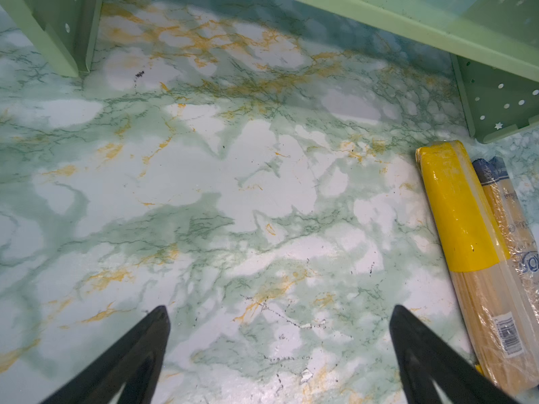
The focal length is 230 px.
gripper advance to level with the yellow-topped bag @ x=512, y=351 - 74mm
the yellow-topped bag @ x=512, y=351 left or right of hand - Right
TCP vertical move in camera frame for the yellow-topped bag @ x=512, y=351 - Down
